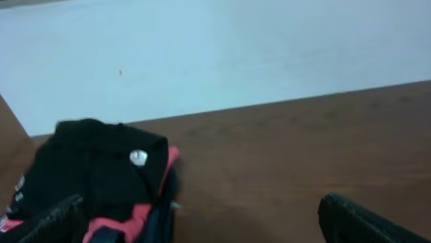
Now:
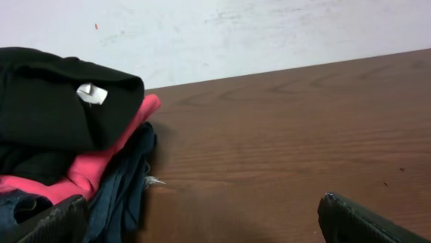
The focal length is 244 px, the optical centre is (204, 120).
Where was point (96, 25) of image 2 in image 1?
[120, 72]
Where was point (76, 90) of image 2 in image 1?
[129, 157]
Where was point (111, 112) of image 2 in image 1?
[152, 169]
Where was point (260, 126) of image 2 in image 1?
[249, 159]
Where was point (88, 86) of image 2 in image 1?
[136, 152]
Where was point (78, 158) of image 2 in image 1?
[136, 204]
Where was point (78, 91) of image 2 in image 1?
[131, 157]
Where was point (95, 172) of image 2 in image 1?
[145, 212]
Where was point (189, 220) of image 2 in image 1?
[201, 234]
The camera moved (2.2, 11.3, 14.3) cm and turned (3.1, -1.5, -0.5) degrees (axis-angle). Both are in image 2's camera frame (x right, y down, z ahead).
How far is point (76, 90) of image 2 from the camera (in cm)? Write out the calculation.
Same point in image 1: (129, 157)
Lens distortion: small
Without the rotation = (129, 157) rotated by (-3.1, 1.5, 0.5) degrees = (135, 170)
Parallax in y = 170 - 90 = 80 px
Pixels from centre = 170 - 120 = 50 px
Depth = (focal length · move down - pixels from centre · move ahead) / parallax = (244 · 11.3 - 50 · 14.3) / 80 = (2757.2 - 715) / 80 = 2042.2 / 80 = 25.5 cm
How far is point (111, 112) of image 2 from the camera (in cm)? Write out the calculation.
Same point in image 1: (152, 169)
Lens distortion: small
Without the rotation = (152, 169) rotated by (-3.1, 1.5, 0.5) degrees = (158, 182)
Parallax in y = 182 - 112 = 70 px
Pixels from centre = 182 - 120 = 62 px
Depth = (focal length · move down - pixels from centre · move ahead) / parallax = (244 · 11.3 - 62 · 14.3) / 70 = (2757.2 - 886.6) / 70 = 1870.6 / 70 = 26.7 cm
